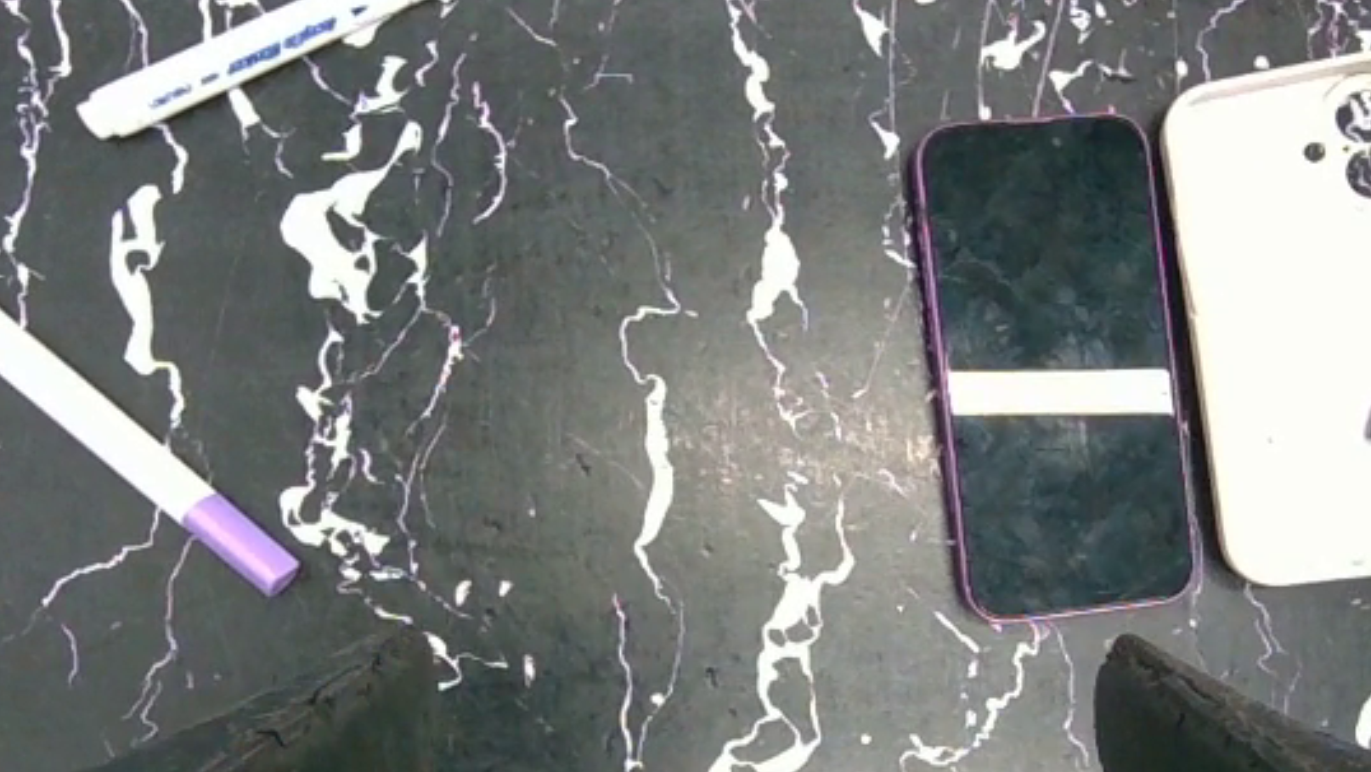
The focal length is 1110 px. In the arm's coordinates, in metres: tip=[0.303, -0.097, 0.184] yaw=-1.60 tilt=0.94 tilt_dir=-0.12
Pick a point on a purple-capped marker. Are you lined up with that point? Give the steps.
Purple-capped marker: at (105, 434)
Spot straight below the gripper: (697, 619)
Offset right in the image ≈ -0.160 m
Offset up in the image ≈ 0.049 m
Image right, in the arm's axes = (cos(yaw), sin(yaw)) = (cos(-1.60), sin(-1.60)) = (-0.029, -1.000)
Image up, in the arm's axes = (-sin(yaw), cos(yaw)) = (1.000, -0.029)
Move = offset right × image right + offset up × image up = -0.160 × (-0.029, -1.000) + 0.049 × (1.000, -0.029) = (0.054, 0.159) m
New position = tip + move = (0.303, -0.097) + (0.054, 0.159) = (0.357, 0.062) m
Length of the move = √(0.054² + 0.159²) = 0.168 m
Lined up (within 0.02 m)? 0.168 ≥ 0.02, so no
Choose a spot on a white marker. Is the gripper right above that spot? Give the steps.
White marker: at (294, 24)
Spot straight below the gripper: (697, 619)
Offset right in the image ≈ -0.114 m
Offset up in the image ≈ 0.165 m
Image right, in the arm's axes = (cos(yaw), sin(yaw)) = (cos(-1.60), sin(-1.60)) = (-0.029, -1.000)
Image up, in the arm's axes = (-sin(yaw), cos(yaw)) = (1.000, -0.029)
Move = offset right × image right + offset up × image up = -0.114 × (-0.029, -1.000) + 0.165 × (1.000, -0.029) = (0.168, 0.109) m
New position = tip + move = (0.303, -0.097) + (0.168, 0.109) = (0.471, 0.012) m
Length of the move = √(0.168² + 0.109²) = 0.200 m
Lined up (within 0.02 m)? 0.200 ≥ 0.02, so no
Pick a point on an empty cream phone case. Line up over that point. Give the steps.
Empty cream phone case: at (1311, 312)
Spot straight below the gripper: (697, 619)
Offset right in the image ≈ 0.187 m
Offset up in the image ≈ 0.095 m
Image right, in the arm's axes = (cos(yaw), sin(yaw)) = (cos(-1.60), sin(-1.60)) = (-0.029, -1.000)
Image up, in the arm's axes = (-sin(yaw), cos(yaw)) = (1.000, -0.029)
Move = offset right × image right + offset up × image up = 0.187 × (-0.029, -1.000) + 0.095 × (1.000, -0.029) = (0.090, -0.190) m
New position = tip + move = (0.303, -0.097) + (0.090, -0.190) = (0.393, -0.287) m
Length of the move = √(0.090² + (-0.190)²) = 0.210 m
Lined up already (within 0.02 m)? 0.210 ≥ 0.02, so no
